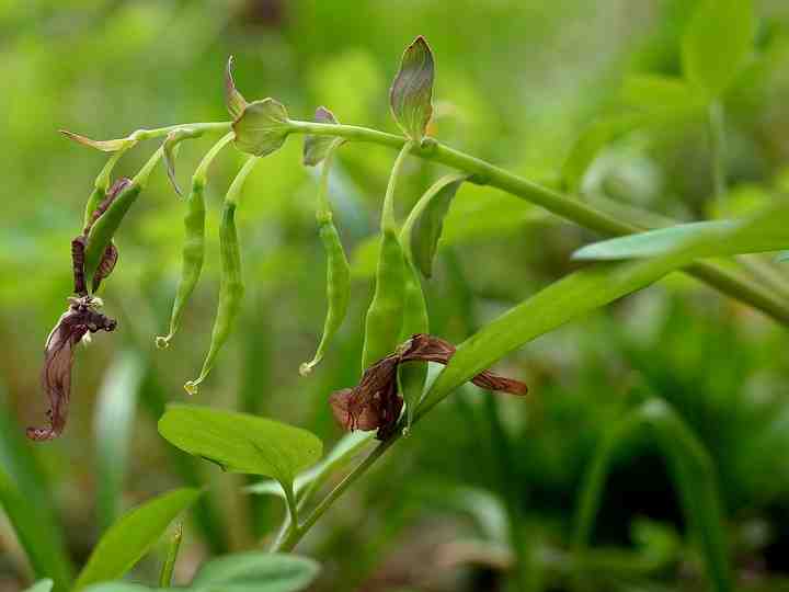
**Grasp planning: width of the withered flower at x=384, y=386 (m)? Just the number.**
0.008

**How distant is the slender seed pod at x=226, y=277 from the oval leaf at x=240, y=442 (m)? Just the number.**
0.019

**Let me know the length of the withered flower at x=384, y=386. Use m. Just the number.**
0.020

